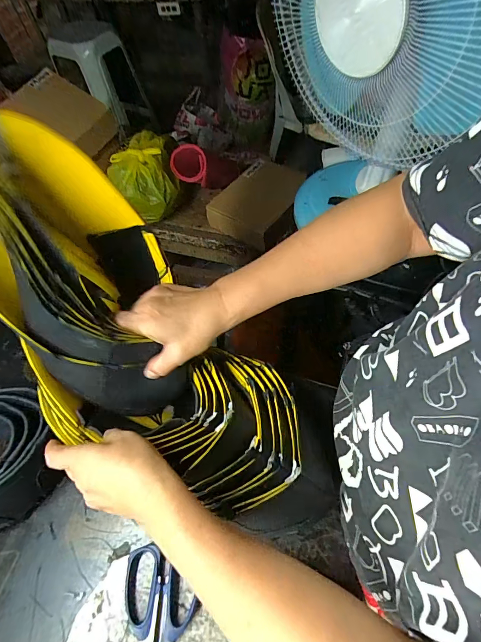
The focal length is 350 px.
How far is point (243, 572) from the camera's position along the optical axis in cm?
24.6

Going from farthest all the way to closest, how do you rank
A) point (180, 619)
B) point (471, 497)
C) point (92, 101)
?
point (92, 101) > point (180, 619) > point (471, 497)

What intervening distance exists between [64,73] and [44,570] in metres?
2.459

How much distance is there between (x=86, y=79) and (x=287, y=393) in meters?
2.326

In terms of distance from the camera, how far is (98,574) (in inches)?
15.77

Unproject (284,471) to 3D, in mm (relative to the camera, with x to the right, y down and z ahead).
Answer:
(44, 150, 346)

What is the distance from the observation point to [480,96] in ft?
1.201

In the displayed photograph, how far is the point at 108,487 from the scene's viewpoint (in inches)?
11.94

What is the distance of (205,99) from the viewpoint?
1.898 metres

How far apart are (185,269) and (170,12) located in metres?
1.484

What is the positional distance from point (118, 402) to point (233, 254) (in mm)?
750

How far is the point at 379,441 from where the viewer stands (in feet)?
0.989

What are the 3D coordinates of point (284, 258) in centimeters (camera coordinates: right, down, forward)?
(4.4, -6.3, 34.8)

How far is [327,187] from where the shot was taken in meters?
0.767

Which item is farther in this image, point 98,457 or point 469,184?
point 98,457

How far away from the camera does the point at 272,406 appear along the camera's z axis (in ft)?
1.260

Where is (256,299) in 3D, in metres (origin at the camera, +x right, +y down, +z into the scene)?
(0.016, -0.021, 0.355)

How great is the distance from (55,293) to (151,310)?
86 millimetres

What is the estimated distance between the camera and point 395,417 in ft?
0.938

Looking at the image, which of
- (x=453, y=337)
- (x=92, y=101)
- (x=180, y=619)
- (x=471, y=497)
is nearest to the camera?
(x=471, y=497)

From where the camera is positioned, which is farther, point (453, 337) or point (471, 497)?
point (453, 337)

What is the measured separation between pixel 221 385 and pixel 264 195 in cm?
76.1

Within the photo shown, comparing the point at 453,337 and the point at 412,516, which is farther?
the point at 412,516
